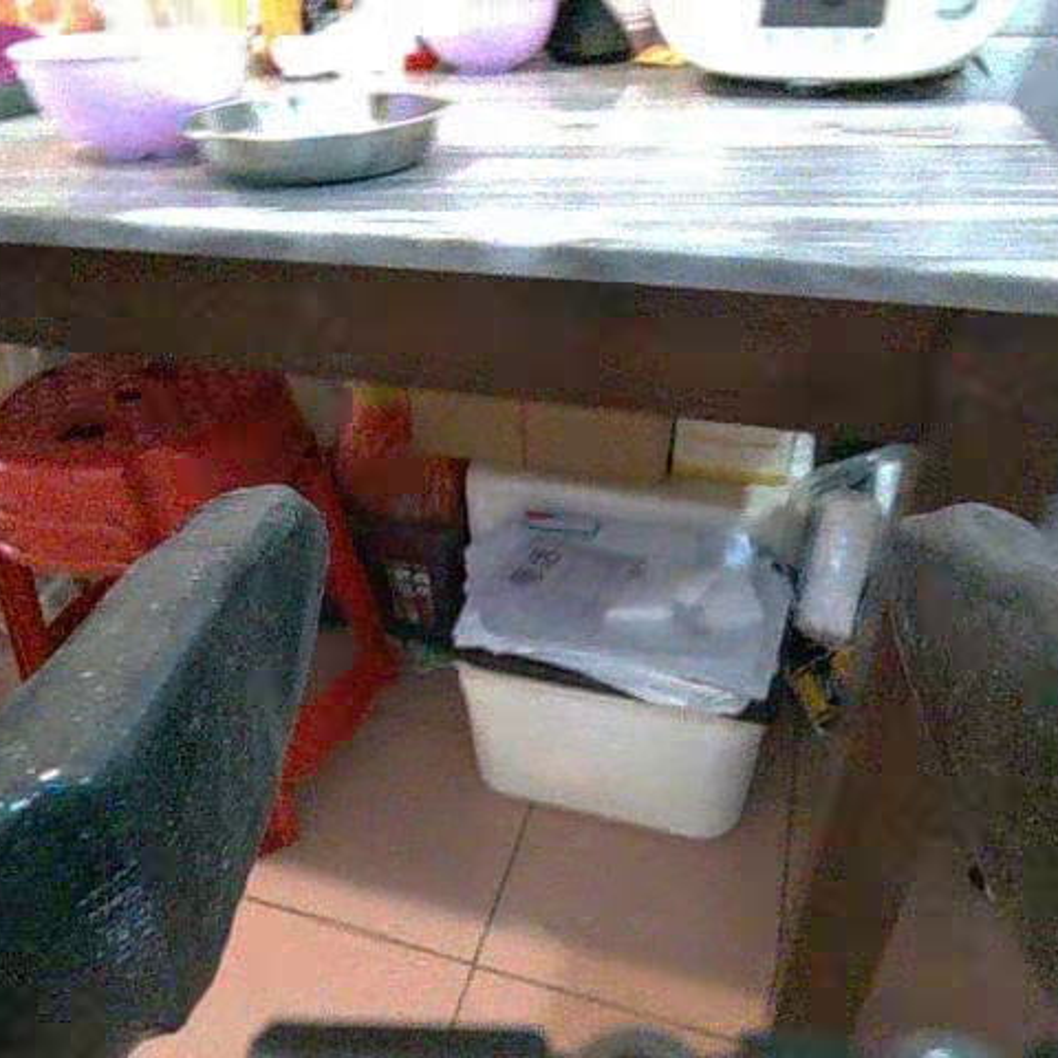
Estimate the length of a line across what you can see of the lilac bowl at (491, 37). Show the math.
Real span ≈ 12.2 cm
Edge pixels: (422, 37), (547, 37)
Span in the image = 547 - 422 = 125 px
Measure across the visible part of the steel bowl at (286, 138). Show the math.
Real span ≈ 13.2 cm
Edge pixels: (198, 146), (435, 126)
Span in the image = √((435 - 198)² + (146 - 126)²) = 238 px
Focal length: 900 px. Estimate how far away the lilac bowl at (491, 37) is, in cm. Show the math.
Depth = focal length · real span / span in the image = 900 · 12.2 / 125 = 87.8 cm
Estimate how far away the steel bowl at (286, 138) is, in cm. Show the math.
Depth = focal length · real span / span in the image = 900 · 13.2 / 238 = 49.9 cm
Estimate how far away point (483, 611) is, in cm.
91.1
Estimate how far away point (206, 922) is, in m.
0.071
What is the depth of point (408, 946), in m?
0.907
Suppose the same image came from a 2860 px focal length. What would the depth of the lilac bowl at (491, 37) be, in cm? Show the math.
Depth = focal length · real span / span in the image = 2860 · 12.2 / 125 = 279.1 cm
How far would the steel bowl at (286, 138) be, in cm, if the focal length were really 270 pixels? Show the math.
Depth = focal length · real span / span in the image = 270 · 13.2 / 238 = 15.0 cm
